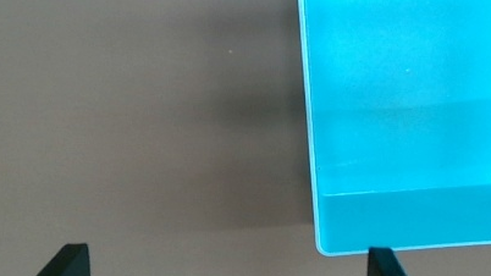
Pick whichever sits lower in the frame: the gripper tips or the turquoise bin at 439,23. the gripper tips
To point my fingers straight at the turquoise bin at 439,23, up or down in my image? up
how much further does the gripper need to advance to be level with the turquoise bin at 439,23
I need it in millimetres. roughly 357 mm
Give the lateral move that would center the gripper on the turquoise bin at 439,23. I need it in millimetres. 203 mm to the right
